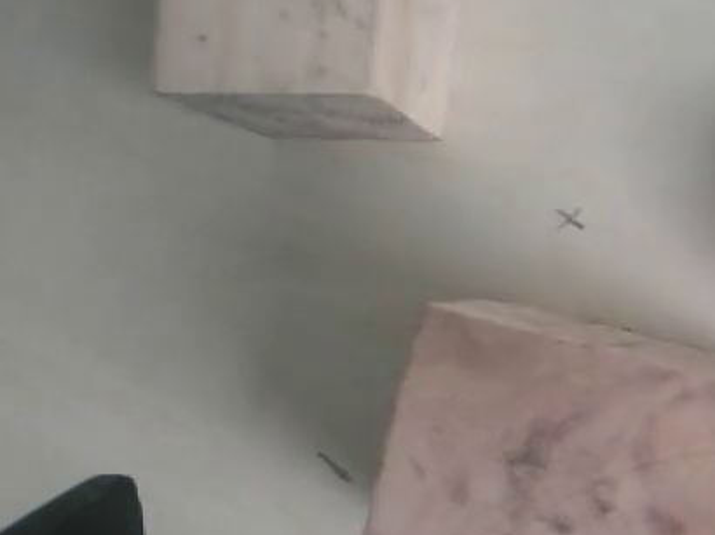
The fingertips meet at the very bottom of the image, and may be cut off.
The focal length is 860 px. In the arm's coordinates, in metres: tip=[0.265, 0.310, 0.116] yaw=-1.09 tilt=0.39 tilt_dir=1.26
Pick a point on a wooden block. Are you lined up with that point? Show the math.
Wooden block: at (579, 483)
Where the gripper would land: (547, 449)
Gap right in the image: about 0.006 m
Gap up in the image: about -0.005 m
Image right, in the arm's axes = (cos(yaw), sin(yaw)) = (cos(-1.09), sin(-1.09)) = (0.462, -0.887)
Image up, in the arm's axes = (-sin(yaw), cos(yaw)) = (0.887, 0.462)
Move = gap right * image right + gap up * image up = 0.006 * (0.462, -0.887) + (-0.005) * (0.887, 0.462) = (-0.002, -0.008) m
Goal = tip + move = (0.265, 0.310) + (-0.002, -0.008) = (0.263, 0.302) m
Length of the move = sqrt((-0.002)^2 + (-0.008)^2) = 0.008 m
Lined up (within 0.02 m)? 0.008 < 0.02, so yes
